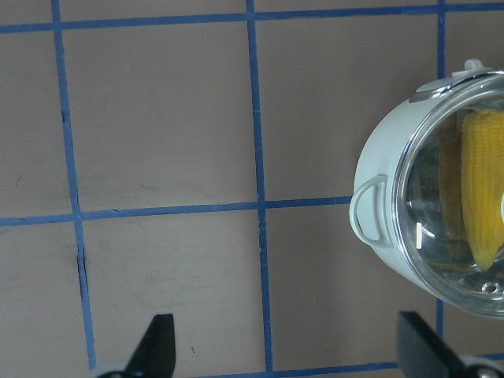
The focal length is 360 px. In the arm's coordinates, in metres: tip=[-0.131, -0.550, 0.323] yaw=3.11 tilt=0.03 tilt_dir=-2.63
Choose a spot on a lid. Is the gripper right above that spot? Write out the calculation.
Lid: at (449, 183)
Where the gripper would land: (257, 212)
Offset right in the image ≈ 0.226 m
Offset up in the image ≈ 0.038 m
Image right, in the arm's axes = (cos(yaw), sin(yaw)) = (cos(3.11), sin(3.11)) = (-1.000, 0.032)
Image up, in the arm's axes = (-sin(yaw), cos(yaw)) = (-0.032, -1.000)
Move = offset right * image right + offset up * image up = 0.226 * (-1.000, 0.032) + 0.038 * (-0.032, -1.000) = (-0.227, -0.031) m
Goal = tip + move = (-0.131, -0.550) + (-0.227, -0.031) = (-0.358, -0.581) m
Length of the move = sqrt((-0.227)^2 + (-0.031)^2) = 0.229 m
Lined up (within 0.02 m)? 0.229 >= 0.02, so no
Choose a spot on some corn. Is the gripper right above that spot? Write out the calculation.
Corn: at (482, 164)
Where the gripper would land: (257, 212)
Offset right in the image ≈ 0.241 m
Offset up in the image ≈ 0.061 m
Image right, in the arm's axes = (cos(yaw), sin(yaw)) = (cos(3.11), sin(3.11)) = (-1.000, 0.032)
Image up, in the arm's axes = (-sin(yaw), cos(yaw)) = (-0.032, -1.000)
Move = offset right * image right + offset up * image up = 0.241 * (-1.000, 0.032) + 0.061 * (-0.032, -1.000) = (-0.243, -0.053) m
Goal = tip + move = (-0.131, -0.550) + (-0.243, -0.053) = (-0.374, -0.603) m
Length of the move = sqrt((-0.243)^2 + (-0.053)^2) = 0.249 m
Lined up (within 0.02 m)? 0.249 >= 0.02, so no
